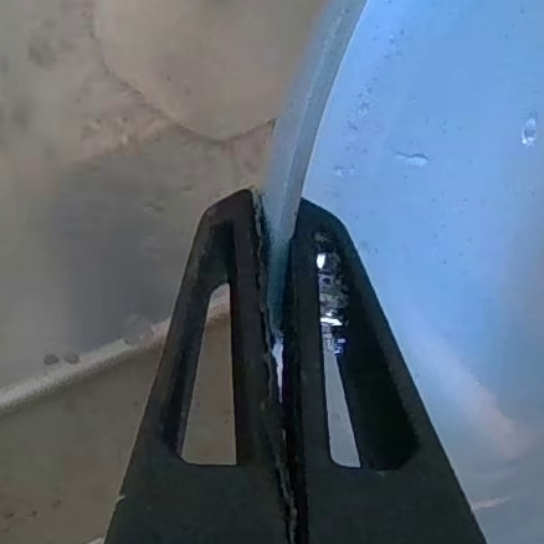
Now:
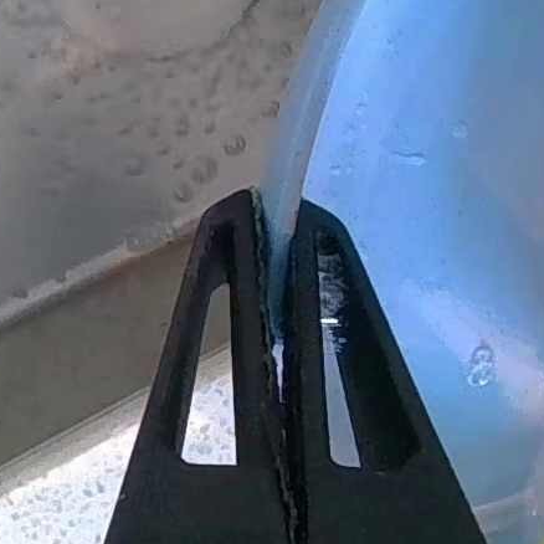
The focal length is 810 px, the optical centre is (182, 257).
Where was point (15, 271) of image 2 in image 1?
[72, 335]
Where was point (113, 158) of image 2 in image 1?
[174, 228]
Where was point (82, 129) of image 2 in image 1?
[146, 199]
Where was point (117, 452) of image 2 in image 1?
out of view
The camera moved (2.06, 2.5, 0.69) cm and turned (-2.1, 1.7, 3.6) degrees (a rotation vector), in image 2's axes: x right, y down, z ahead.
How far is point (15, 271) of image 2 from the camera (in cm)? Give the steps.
Same point in image 1: (72, 335)
Lens distortion: small
With the camera's turn undone = (72, 335) rotated by (2.1, -1.7, -3.6) degrees = (52, 313)
Shift in y = 313 - 271 = 42 px
Pixels from centre = 313 - 257 = 56 px
Depth = (focal length * move down - pixels from centre * move ahead) / shift = (810 * 2.5 - 56 * 0.69) / 42 = (2025 - 38.64) / 42 = 1986.36 / 42 = 47.3 cm
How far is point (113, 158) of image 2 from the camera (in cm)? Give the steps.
Same point in image 1: (174, 228)
Lens distortion: small
With the camera's turn undone = (174, 228) rotated by (2.1, -1.7, -3.6) degrees = (147, 200)
Shift in y = 200 - 158 = 42 px
Pixels from centre = 200 - 257 = -57 px
Depth = (focal length * move down - pixels from centre * move ahead) / shift = (810 * 2.5 - (-57) * 0.69) / 42 = (2025 - (-39.33)) / 42 = 2064.33 / 42 = 49.2 cm
